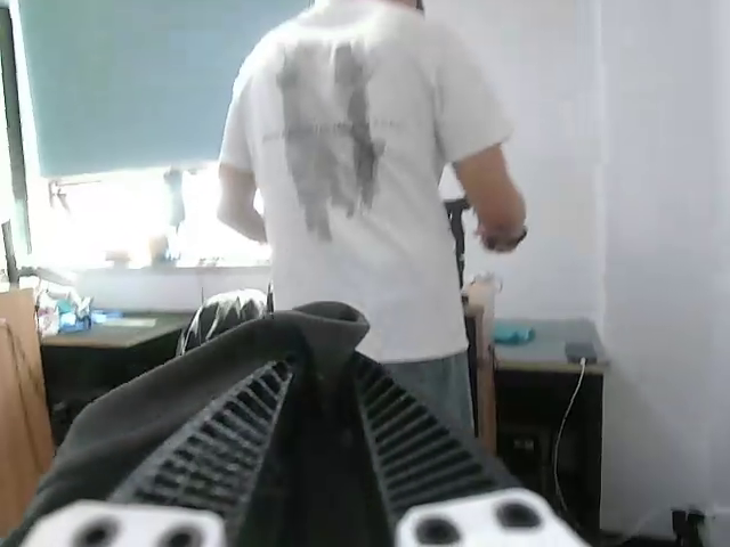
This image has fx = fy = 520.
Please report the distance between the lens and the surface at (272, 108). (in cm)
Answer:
~78.5 cm
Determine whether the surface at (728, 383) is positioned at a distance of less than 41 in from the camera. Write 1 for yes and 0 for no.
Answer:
0
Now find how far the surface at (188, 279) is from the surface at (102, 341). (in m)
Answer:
~0.535 m
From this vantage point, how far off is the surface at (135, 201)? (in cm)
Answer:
~237.9 cm
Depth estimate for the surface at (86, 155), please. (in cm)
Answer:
~228.3 cm
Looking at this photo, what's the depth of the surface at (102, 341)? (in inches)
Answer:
~73.3 in
